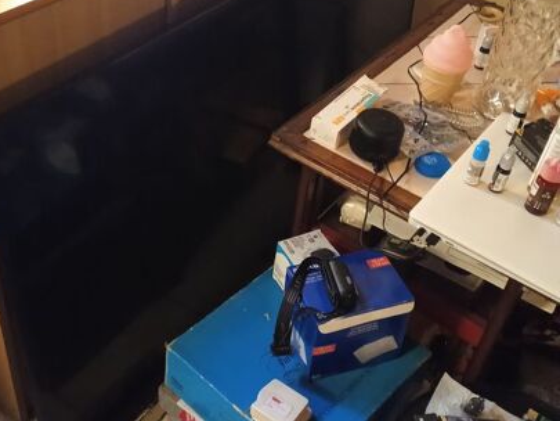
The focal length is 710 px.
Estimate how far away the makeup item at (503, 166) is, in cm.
114.2
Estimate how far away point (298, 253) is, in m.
1.07
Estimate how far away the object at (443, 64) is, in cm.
135.0
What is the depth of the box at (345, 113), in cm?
128.6
